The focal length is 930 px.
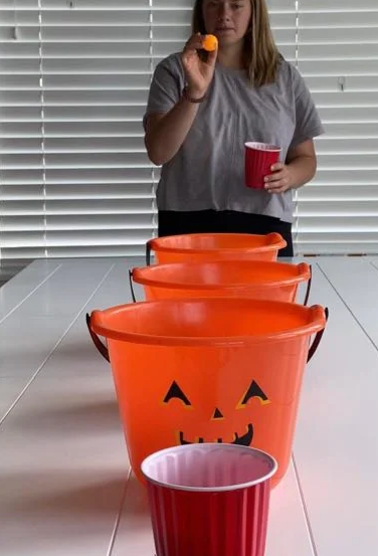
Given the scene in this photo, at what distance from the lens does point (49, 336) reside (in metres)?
1.23

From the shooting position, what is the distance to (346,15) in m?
2.47

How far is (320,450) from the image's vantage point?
30.7 inches

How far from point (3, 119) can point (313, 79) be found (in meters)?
0.85

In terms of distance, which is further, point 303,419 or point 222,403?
point 303,419

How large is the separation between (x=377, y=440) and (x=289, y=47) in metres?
1.86

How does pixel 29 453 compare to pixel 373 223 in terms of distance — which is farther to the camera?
pixel 373 223

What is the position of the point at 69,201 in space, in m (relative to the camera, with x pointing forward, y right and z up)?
(2.56, -0.33, 0.21)

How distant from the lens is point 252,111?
188 centimetres

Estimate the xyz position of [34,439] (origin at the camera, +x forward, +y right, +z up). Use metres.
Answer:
(0.84, -0.14, -0.14)

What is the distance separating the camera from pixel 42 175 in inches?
100

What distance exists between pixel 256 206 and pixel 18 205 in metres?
0.89

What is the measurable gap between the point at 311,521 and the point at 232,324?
18 centimetres

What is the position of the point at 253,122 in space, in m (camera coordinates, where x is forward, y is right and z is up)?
(1.89, 0.13, 0.32)

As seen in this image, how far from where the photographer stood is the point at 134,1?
2464 millimetres

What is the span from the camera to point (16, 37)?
2477mm

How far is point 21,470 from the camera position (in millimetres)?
763

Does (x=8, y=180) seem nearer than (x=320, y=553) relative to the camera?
No

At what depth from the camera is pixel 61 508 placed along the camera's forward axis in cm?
69

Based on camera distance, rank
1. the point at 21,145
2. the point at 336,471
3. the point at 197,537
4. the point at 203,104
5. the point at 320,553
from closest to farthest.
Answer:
the point at 197,537, the point at 320,553, the point at 336,471, the point at 203,104, the point at 21,145

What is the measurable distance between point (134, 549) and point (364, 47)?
209 centimetres

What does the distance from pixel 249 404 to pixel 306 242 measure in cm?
196

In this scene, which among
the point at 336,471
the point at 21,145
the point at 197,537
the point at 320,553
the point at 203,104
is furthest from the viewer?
the point at 21,145
